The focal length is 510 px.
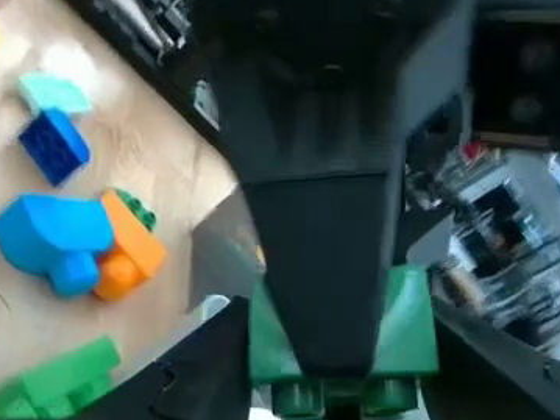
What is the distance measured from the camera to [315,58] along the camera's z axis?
4.28 inches

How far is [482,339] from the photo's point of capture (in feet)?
0.260

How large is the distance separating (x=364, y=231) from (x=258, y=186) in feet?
0.072

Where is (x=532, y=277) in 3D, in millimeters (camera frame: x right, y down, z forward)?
(2416, 643, 4772)

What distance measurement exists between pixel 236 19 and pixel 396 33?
0.033 m

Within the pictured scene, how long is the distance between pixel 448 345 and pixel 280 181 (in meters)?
0.042

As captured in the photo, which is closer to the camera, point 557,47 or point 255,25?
point 255,25

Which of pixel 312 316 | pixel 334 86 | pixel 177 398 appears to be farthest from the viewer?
pixel 334 86

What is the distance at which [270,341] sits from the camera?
0.088m

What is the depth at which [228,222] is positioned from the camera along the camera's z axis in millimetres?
462

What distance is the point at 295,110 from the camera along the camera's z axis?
10.3 cm

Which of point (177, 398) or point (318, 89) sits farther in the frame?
point (318, 89)

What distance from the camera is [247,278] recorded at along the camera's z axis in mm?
390

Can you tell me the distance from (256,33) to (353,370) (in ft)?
0.232

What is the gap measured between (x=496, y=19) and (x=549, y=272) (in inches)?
206.43

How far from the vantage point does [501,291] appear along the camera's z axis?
4.869 metres

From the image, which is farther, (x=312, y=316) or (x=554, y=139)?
(x=554, y=139)

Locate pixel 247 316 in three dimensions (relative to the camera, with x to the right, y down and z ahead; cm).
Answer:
(-0.6, 2.0, 9.3)

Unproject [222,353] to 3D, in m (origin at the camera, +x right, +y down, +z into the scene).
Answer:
(-0.009, 0.022, 0.075)

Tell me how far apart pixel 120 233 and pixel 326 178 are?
0.279 m

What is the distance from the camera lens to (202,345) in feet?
0.256

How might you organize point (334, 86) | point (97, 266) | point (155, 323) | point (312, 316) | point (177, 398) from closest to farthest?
1. point (177, 398)
2. point (312, 316)
3. point (334, 86)
4. point (97, 266)
5. point (155, 323)

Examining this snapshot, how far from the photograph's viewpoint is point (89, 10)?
54.9 cm
